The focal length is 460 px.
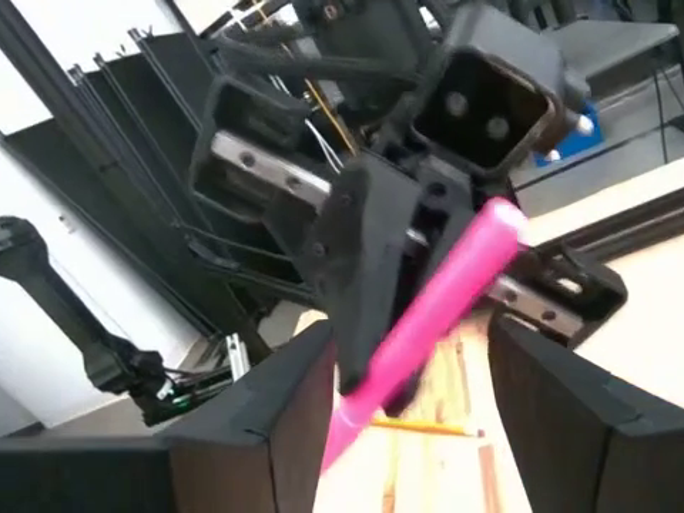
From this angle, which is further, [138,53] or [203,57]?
[203,57]

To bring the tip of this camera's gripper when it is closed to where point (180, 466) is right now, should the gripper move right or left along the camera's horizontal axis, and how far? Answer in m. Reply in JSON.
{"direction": "left", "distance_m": 0.029}

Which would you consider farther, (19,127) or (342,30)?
(19,127)

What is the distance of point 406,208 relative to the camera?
162 mm

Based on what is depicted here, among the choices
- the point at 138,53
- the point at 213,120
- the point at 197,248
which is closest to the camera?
the point at 213,120

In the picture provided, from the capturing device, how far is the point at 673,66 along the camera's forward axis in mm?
2627

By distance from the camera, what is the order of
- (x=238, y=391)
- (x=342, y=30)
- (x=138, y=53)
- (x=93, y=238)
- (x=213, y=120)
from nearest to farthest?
(x=238, y=391), (x=213, y=120), (x=342, y=30), (x=138, y=53), (x=93, y=238)

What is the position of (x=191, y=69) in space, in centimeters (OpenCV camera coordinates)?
(-90.6, -113.4, 282.2)

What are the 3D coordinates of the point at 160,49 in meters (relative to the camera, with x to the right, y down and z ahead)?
(-1.010, -1.156, 2.607)

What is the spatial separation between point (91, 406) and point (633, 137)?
4.06 m

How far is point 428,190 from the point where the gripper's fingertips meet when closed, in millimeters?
86

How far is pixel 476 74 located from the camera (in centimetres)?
16.4

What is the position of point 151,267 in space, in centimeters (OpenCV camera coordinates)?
(-126.2, 7.1, 313.2)

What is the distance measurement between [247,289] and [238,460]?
70.5 centimetres

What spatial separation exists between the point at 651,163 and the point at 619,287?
2.68 metres

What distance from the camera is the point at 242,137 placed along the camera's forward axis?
0.609ft

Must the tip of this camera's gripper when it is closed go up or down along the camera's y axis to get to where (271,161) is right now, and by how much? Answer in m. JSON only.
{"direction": "up", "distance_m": 0.056}

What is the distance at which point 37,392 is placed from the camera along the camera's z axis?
11.047 feet

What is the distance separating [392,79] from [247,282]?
1.597 feet

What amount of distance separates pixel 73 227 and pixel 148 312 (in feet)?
2.42

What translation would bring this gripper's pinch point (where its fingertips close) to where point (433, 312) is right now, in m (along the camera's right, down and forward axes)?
(0.007, -0.004, 0.010)

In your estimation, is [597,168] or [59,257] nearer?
[597,168]

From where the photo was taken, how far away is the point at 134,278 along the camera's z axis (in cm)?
327.5

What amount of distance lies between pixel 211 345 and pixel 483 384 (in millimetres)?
3029

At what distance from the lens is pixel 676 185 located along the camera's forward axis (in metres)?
0.62

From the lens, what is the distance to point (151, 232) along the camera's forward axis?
645 millimetres

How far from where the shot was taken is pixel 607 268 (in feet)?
0.59
